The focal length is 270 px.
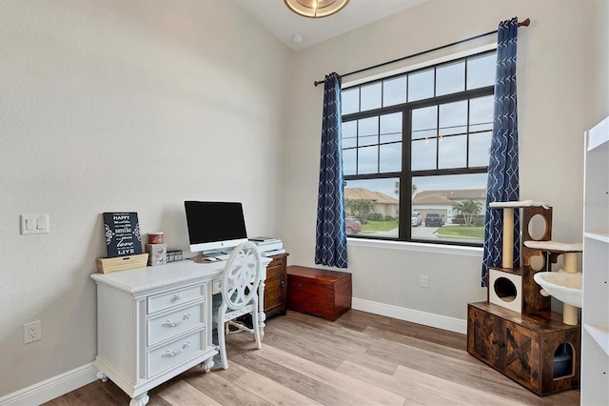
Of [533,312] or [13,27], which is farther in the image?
[533,312]

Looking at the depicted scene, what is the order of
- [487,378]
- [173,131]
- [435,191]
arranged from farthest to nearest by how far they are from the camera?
[435,191]
[173,131]
[487,378]

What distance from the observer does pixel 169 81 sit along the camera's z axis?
2.24 m

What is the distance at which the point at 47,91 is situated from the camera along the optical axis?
1627 mm

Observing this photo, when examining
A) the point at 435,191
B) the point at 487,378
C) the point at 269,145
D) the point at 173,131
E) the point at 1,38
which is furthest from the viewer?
the point at 269,145

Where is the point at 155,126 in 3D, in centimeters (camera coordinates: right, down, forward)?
(-118, -61, 215)

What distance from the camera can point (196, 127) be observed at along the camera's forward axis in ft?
8.06

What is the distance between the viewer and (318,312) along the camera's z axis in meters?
2.85

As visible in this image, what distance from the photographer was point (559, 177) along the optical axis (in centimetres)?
213

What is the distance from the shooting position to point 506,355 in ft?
6.09

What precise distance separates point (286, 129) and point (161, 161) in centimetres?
177

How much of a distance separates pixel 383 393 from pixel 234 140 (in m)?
2.48

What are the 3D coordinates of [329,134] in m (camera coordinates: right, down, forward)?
(0.29, -0.79, 3.15)

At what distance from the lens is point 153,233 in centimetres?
211

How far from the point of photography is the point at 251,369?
6.38ft

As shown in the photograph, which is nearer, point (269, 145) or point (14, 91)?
point (14, 91)

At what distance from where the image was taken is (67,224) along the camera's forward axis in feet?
5.61

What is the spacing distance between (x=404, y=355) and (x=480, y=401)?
1.90 ft

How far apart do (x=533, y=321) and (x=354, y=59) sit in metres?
2.92

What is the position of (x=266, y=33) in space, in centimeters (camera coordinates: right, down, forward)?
(-44, -198, 319)

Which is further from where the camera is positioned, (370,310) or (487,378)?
(370,310)

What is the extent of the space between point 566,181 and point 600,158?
3.69 feet

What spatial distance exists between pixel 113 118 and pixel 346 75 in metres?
2.39
